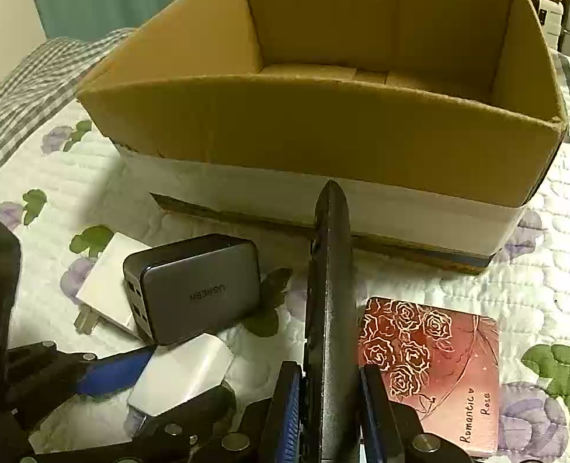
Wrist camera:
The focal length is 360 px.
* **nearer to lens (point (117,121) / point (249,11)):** Point (117,121).
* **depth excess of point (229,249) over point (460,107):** 88 mm.
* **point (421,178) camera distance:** 128 mm.
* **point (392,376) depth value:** 132 mm.
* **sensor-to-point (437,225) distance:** 148 mm.
